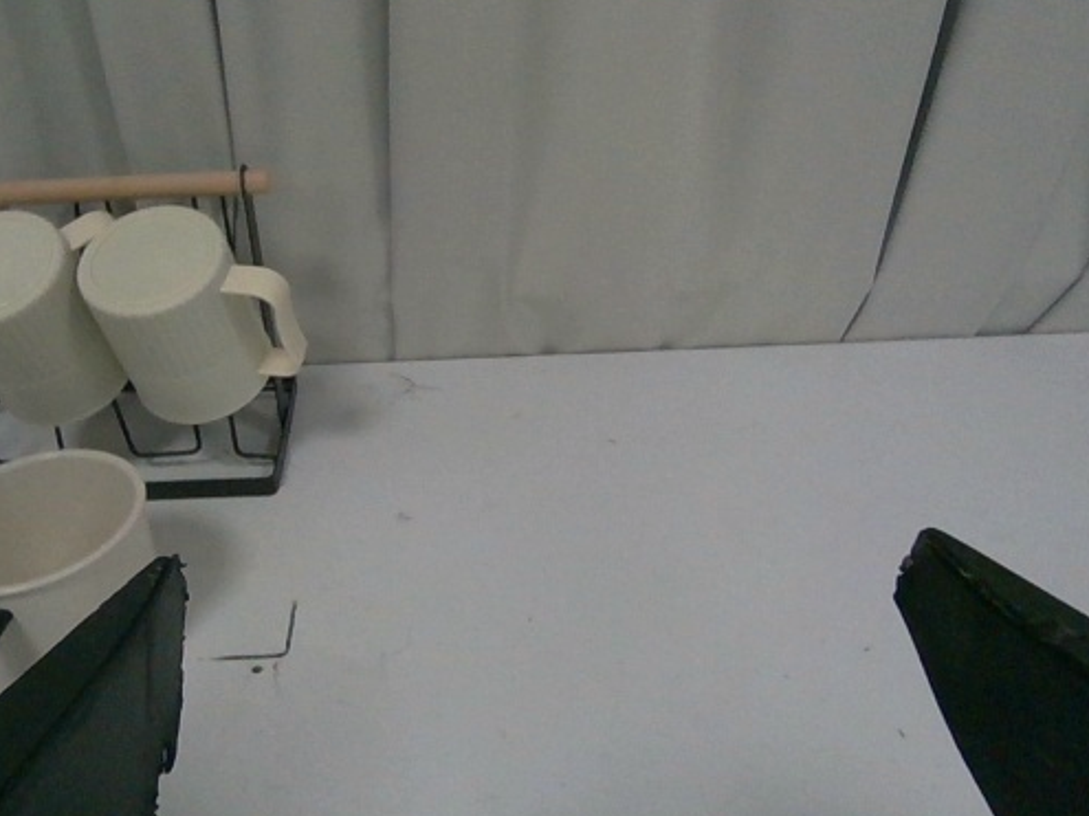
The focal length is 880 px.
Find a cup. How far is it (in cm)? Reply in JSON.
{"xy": [174, 304], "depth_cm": 41.9}
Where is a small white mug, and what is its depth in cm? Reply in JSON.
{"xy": [47, 531], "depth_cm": 42.8}
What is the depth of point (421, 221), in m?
0.567
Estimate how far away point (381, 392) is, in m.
0.620
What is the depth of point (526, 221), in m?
0.577
